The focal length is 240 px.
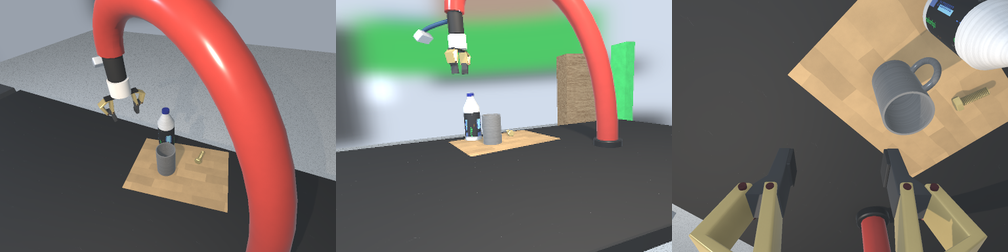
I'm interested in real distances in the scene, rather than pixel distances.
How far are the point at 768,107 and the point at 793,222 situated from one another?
14.95 inches

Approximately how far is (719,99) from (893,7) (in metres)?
0.334

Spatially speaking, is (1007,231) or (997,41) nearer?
(997,41)

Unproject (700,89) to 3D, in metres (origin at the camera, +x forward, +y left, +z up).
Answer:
(0.421, 0.246, 0.064)

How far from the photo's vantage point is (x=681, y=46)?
1.236ft

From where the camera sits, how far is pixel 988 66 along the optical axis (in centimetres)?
24.5

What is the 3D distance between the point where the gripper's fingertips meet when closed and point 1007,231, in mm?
811

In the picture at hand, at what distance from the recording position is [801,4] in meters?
0.345

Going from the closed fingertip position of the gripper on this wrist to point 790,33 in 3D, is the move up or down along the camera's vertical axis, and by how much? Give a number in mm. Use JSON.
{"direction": "up", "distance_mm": 167}

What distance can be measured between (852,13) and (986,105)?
1.003 feet

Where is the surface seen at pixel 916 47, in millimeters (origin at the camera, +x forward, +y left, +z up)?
(386, -123, 127)

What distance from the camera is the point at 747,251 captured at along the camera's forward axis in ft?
7.597

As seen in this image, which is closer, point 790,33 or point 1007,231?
point 790,33

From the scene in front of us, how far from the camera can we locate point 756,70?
1.321ft

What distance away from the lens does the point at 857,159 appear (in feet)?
1.741

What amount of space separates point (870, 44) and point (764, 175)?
1.224ft

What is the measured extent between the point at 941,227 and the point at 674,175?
0.605 metres

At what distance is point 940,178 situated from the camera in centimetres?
57.5

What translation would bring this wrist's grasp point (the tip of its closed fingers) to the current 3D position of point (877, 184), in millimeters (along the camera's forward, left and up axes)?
(416, -92, -119)

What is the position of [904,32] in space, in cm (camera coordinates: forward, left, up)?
(37.1, -10.1, 14.5)

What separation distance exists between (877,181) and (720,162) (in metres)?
0.358

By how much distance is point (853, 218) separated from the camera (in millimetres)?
664

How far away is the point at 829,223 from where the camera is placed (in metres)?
0.676

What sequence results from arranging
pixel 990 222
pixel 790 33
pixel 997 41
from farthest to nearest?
pixel 990 222 → pixel 790 33 → pixel 997 41

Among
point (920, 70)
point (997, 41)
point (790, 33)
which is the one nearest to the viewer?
point (997, 41)
